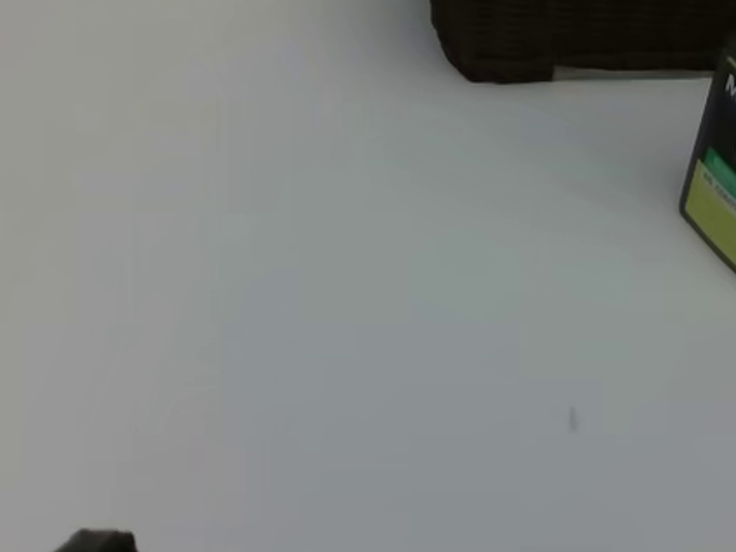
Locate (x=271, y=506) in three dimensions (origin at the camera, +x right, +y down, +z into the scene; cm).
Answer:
(-3.5, 8.3, 38.0)

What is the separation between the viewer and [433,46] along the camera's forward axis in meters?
0.543

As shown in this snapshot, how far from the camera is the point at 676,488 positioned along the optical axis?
1.231ft

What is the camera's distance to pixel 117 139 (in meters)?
0.507

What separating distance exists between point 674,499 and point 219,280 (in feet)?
0.671

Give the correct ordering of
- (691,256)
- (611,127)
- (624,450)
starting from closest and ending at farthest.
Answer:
(624,450), (691,256), (611,127)

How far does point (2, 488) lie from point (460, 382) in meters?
0.173

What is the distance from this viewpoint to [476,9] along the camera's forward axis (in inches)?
18.81

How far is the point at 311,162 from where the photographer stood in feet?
1.617

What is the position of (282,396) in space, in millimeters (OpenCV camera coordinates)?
(-33, 47, 410)

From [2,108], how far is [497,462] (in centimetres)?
30.2

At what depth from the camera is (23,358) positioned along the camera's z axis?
0.427 meters

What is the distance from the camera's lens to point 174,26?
22.06 inches

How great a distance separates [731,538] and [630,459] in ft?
0.145

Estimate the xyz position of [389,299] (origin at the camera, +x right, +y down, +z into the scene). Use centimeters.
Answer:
(0.9, 1.0, 43.8)

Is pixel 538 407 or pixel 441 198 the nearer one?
pixel 538 407

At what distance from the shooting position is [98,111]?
52.0cm

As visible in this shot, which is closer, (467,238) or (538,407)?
(538,407)

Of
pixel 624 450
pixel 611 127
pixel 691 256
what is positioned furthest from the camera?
pixel 611 127

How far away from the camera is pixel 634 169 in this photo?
0.481m

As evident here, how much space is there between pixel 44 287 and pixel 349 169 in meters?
0.143

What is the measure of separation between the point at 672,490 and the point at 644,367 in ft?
0.178

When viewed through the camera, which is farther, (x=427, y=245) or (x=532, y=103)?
(x=532, y=103)
